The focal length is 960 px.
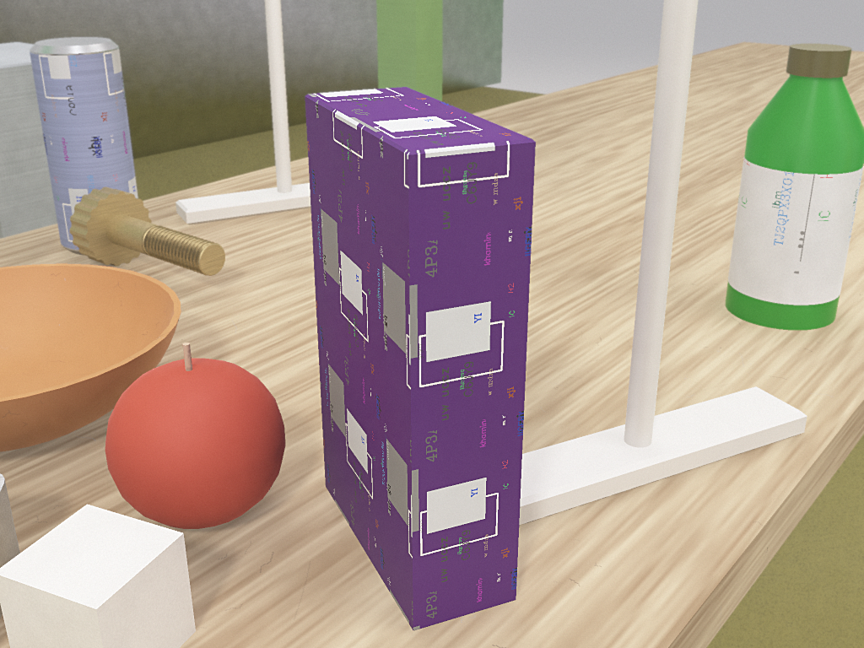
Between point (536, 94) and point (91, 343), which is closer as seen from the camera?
point (91, 343)

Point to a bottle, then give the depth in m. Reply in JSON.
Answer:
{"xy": [798, 197], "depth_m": 0.492}

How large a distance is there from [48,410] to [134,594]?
123 millimetres

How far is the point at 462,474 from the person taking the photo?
28.8 centimetres

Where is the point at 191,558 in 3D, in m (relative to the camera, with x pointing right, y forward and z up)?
(-0.085, 0.338, -0.083)

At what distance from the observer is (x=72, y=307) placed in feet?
1.59

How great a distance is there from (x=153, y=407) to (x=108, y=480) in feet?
0.24

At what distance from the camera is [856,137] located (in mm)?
485

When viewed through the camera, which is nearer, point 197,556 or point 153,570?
point 153,570

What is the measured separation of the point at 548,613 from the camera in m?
0.31

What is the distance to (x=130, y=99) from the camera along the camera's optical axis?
3942 mm

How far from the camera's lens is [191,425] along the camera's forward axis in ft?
1.06

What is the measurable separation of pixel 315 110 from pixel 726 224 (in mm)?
460

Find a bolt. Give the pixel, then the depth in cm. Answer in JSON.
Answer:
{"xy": [124, 230], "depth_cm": 58.8}

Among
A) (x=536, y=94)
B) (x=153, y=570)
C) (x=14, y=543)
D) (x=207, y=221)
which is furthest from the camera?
(x=536, y=94)

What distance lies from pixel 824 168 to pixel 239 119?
4.14 metres

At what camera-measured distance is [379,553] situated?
0.32 m

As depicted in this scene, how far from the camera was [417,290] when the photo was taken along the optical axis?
258 mm

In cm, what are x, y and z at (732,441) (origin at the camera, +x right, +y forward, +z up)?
(12.4, 39.4, -4.8)
